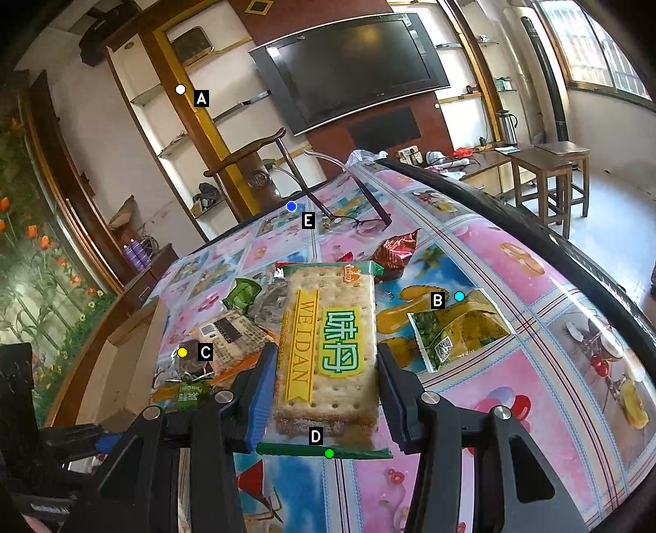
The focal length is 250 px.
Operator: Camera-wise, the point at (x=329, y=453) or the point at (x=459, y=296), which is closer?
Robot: The point at (x=329, y=453), by the look of it.
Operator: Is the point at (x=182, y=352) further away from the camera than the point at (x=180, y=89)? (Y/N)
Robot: N.
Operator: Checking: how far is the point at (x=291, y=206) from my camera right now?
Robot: I'd say 646 mm.
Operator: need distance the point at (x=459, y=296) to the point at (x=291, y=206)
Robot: roughly 547 mm
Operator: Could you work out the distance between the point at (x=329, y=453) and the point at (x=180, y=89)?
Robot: Close to 1867 mm.
